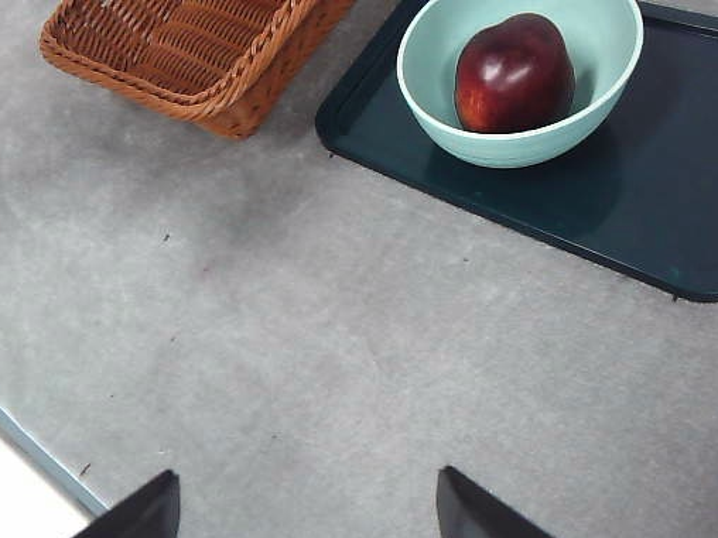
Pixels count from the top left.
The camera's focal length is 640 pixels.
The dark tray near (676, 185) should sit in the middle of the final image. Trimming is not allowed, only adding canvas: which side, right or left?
Right.

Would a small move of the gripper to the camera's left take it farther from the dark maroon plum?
Yes.

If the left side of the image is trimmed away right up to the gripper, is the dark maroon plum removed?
No.

